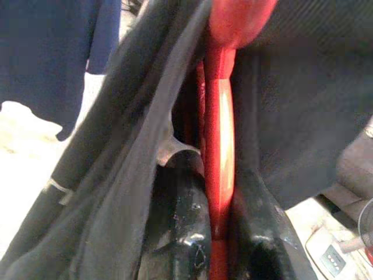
What distance separates point x=52, y=14 from the camera? Round it.

I'd estimate 0.48 meters.

What's the range from the camera to the red bar at x=219, y=158? Round it.

Estimated at 0.07 meters.

I'd like the distance from the camera to point x=165, y=72. Round it.

It's 0.07 meters away.

Tell me how far into the scene point x=252, y=112 sits, measured from the camera. Round it.

I'd estimate 0.10 meters.

